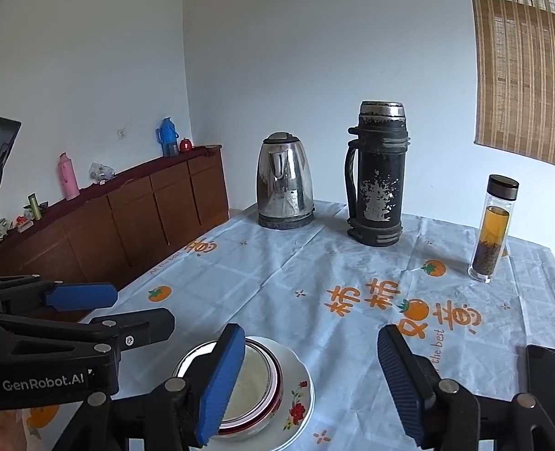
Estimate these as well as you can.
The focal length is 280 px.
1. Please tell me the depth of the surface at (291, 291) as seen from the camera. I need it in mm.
514 millimetres
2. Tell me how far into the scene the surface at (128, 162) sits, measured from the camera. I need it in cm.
230.5 centimetres
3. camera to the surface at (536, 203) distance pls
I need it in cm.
124.3 centimetres
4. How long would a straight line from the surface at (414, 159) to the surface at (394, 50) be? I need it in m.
0.770 metres
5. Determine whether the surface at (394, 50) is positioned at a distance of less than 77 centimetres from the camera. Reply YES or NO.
NO
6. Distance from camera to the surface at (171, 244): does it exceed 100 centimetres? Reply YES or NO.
YES
